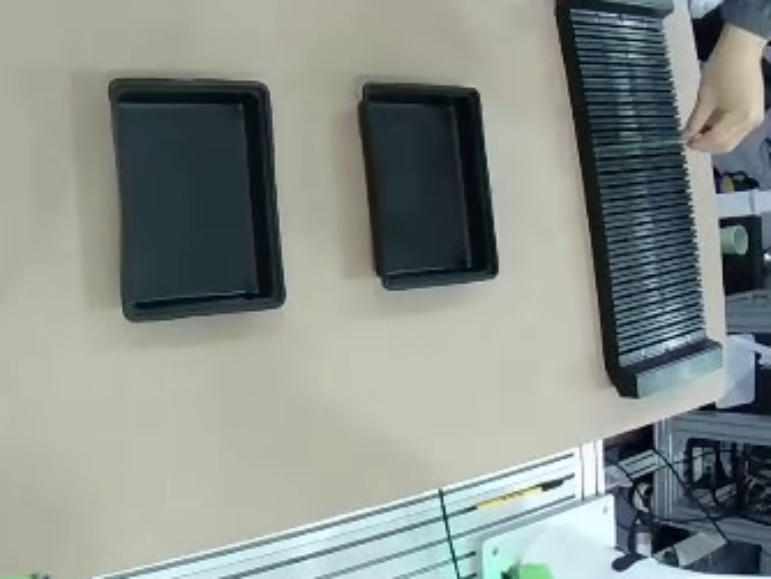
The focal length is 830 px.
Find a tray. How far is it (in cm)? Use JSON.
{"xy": [192, 139], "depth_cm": 67.9}
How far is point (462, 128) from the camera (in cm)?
79.5
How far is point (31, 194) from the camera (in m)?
0.621
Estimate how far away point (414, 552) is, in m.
0.960
